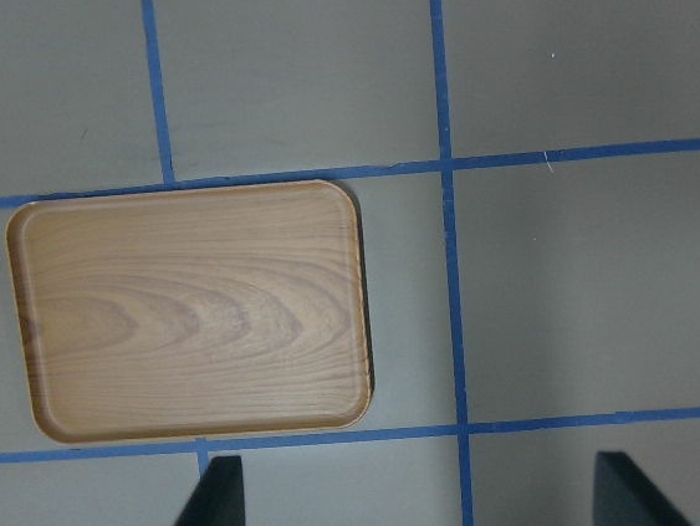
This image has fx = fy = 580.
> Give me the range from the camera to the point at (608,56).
481 mm
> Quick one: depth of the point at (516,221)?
502 mm
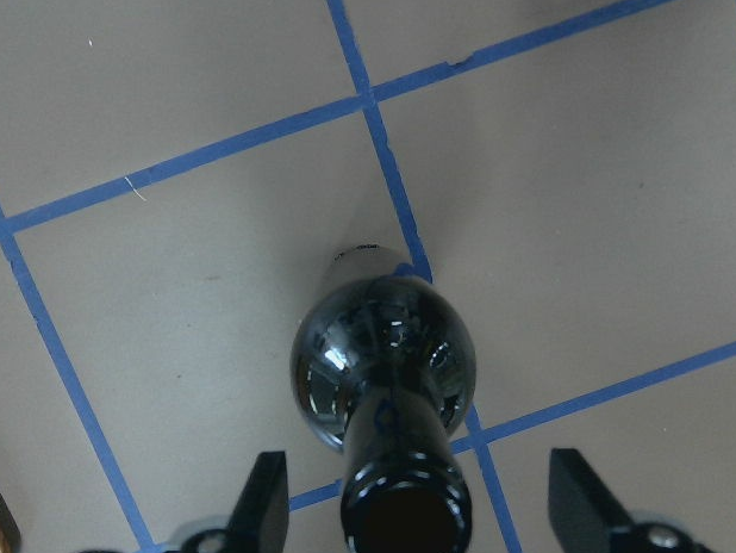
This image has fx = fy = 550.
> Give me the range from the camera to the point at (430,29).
337 mm
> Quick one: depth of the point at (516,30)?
340 mm
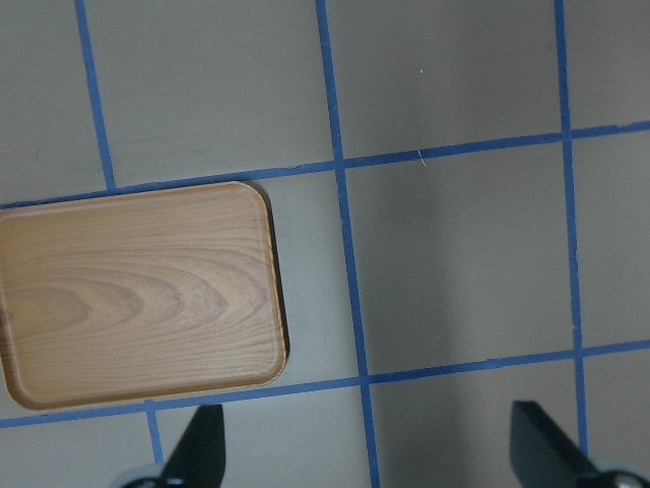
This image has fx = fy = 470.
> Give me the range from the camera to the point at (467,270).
516 mm
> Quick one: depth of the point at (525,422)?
135 mm
